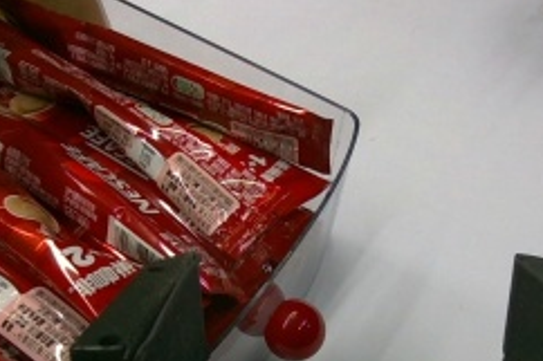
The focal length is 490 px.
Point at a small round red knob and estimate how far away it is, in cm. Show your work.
Location: (295, 332)
Edges: (282, 358), (309, 303)
Size in the image = √((309 − 282)² + (358 − 303)²) = 61 px
Actual size ≈ 1.7 cm
Distance from the camera = focal length × actual size ÷ size in the image = 490 × 1.7 ÷ 61 = 13.7 cm
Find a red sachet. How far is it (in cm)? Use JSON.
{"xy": [133, 66], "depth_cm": 16.7}
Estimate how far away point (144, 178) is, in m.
0.151
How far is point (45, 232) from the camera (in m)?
0.118
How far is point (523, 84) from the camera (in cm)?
26.5
